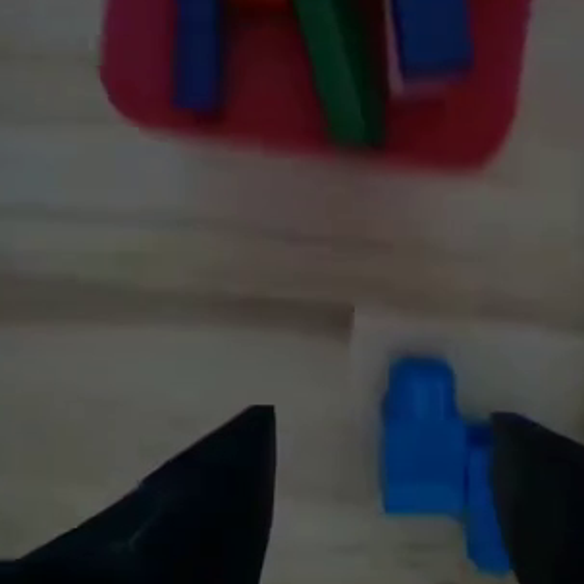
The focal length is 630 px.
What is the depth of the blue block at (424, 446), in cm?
25.0
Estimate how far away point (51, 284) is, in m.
0.265
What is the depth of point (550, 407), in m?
0.274
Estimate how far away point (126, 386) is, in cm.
27.2
